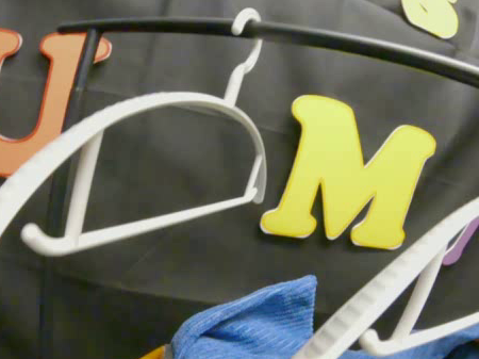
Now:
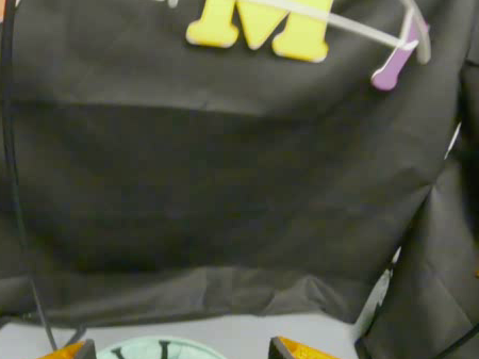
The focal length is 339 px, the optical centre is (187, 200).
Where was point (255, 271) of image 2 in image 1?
out of view
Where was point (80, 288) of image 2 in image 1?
out of view
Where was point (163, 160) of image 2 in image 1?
hidden
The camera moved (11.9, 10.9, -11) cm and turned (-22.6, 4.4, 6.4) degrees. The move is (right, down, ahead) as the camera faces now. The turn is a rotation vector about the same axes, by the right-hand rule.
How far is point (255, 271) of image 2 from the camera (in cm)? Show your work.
Match in image 1: out of view, so can't triangulate
Estimated depth ≈ 111.2 cm
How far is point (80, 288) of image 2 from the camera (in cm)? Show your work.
Match in image 1: out of view, so can't triangulate
Estimated depth ≈ 98.1 cm
